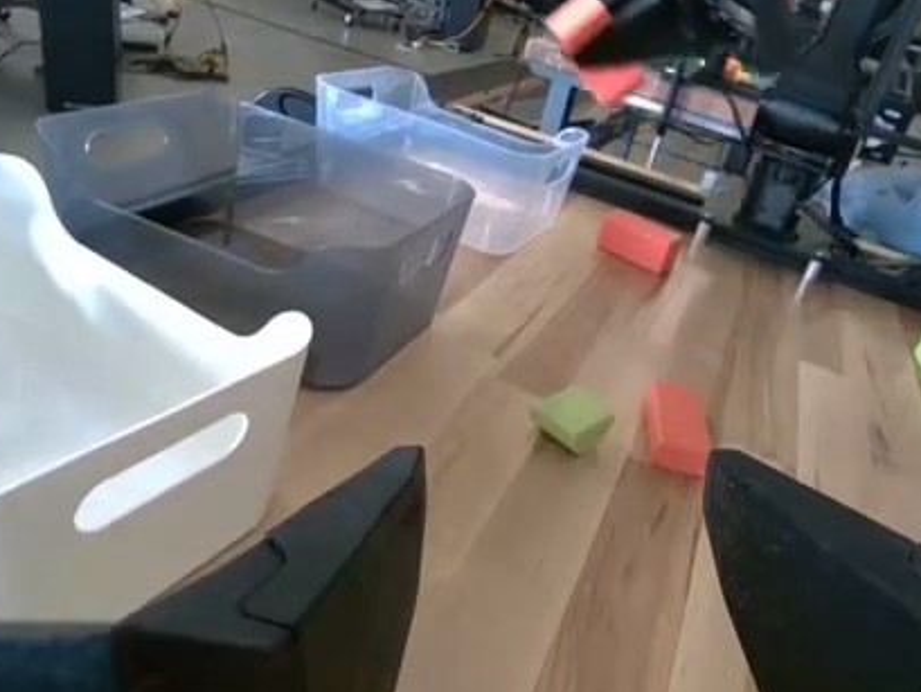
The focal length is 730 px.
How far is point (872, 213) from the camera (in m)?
0.685
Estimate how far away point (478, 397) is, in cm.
39.2
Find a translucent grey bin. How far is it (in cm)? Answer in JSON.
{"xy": [264, 217], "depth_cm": 50.6}
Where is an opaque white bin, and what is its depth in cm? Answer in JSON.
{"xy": [39, 420], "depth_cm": 29.7}
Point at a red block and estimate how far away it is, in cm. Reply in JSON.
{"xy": [674, 418], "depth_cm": 39.3}
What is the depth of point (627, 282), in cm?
56.8
